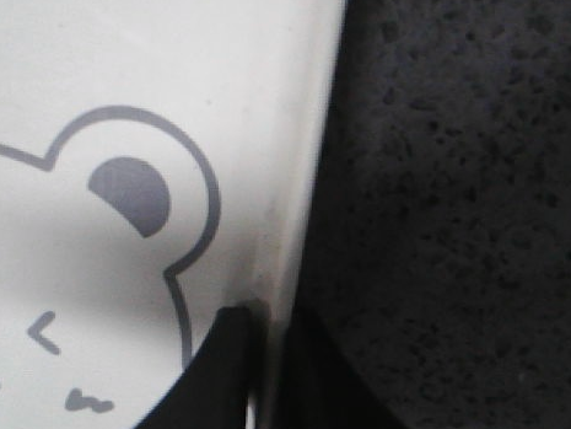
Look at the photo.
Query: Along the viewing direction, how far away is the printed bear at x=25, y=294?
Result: 121 millimetres
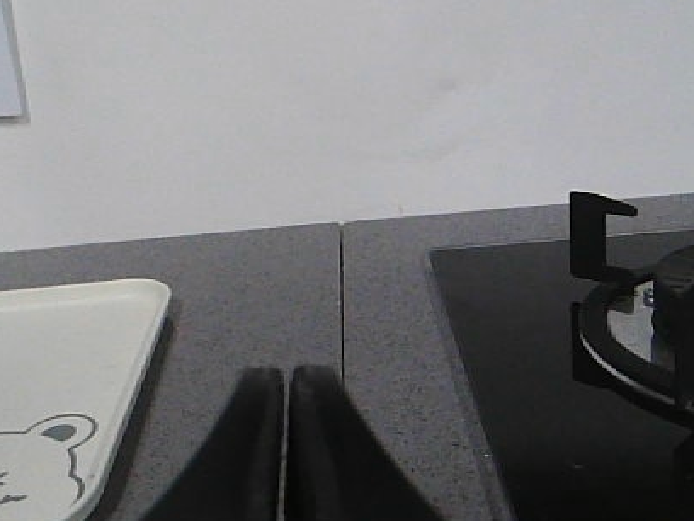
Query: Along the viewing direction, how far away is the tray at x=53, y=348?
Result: 502 millimetres
